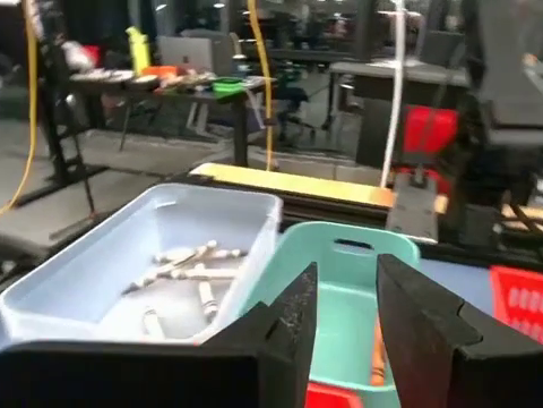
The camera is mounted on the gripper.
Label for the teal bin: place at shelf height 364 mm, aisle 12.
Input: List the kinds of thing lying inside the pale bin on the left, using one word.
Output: Crayons
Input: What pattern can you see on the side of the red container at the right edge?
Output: It has rows of small slot-like openings.
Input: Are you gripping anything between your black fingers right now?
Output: No, your fingers are apart and don't appear to be holding anything.
Input: between the teal tray at (338,288) and the crayon at (376,354) which is further from camera
Output: The teal tray
Input: How far into the scene is point (338,167), counting from the camera? (Unit: centimetres)
Output: 289.9 cm
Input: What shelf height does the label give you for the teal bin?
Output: The label gives a shelf height of 364 mm.
Input: Say the depth of point (249,195). (Unit: centimetres)
Output: 34.5 cm
